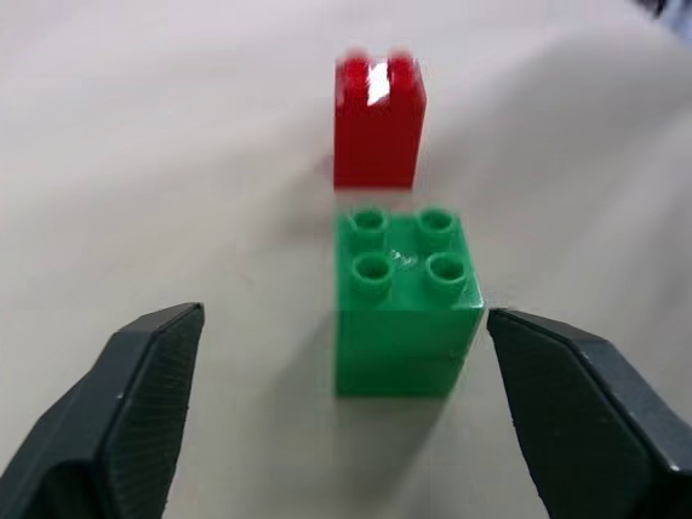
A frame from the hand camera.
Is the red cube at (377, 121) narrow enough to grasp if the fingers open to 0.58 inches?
No.
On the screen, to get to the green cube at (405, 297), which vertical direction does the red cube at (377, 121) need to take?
Down.
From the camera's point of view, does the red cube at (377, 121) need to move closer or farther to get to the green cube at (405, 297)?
Closer.
